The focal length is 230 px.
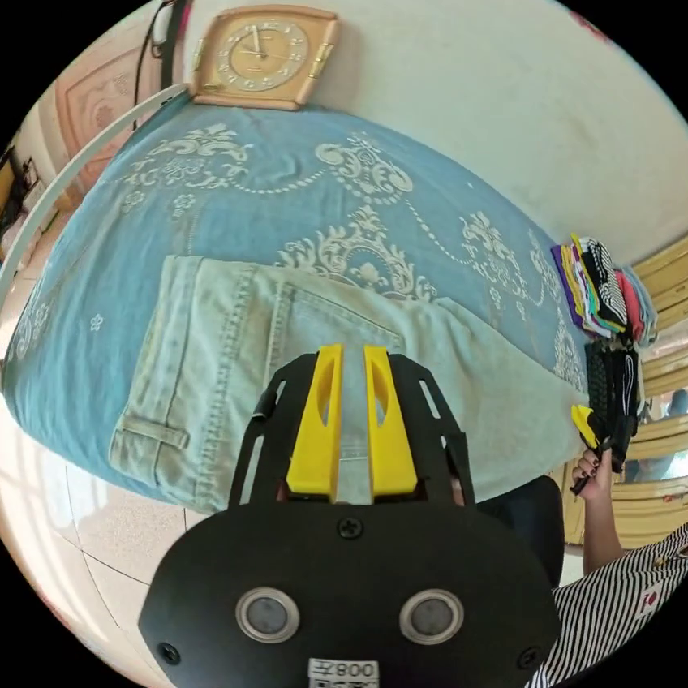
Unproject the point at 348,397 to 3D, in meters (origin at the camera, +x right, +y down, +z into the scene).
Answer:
(0.005, 0.055, 0.231)

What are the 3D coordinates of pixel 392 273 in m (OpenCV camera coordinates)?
(0.071, -0.105, 0.327)

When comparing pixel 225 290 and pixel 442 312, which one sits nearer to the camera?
pixel 225 290

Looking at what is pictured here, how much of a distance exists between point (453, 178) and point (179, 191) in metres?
0.649

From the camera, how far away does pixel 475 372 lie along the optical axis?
1.023 ft

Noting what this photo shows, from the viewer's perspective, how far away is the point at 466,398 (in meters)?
0.291

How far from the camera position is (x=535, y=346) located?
0.414 metres

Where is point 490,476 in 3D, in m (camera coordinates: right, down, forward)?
(0.220, 0.196, 0.261)

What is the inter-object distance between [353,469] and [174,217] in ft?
1.315

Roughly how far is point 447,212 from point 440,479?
542mm

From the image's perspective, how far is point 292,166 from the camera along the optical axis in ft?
1.098

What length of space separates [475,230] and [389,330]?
0.411 metres

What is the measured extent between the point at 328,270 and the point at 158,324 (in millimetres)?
218

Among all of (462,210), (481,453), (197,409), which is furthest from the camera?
(462,210)

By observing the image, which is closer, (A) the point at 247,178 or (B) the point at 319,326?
(B) the point at 319,326

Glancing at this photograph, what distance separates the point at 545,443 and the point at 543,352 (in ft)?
0.727

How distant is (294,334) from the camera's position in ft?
0.704

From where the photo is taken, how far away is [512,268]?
1.545ft

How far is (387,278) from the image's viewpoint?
1.056ft

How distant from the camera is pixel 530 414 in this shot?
0.323 meters

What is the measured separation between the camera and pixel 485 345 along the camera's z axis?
0.336 meters

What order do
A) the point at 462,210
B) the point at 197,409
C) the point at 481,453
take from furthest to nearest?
the point at 462,210 → the point at 481,453 → the point at 197,409
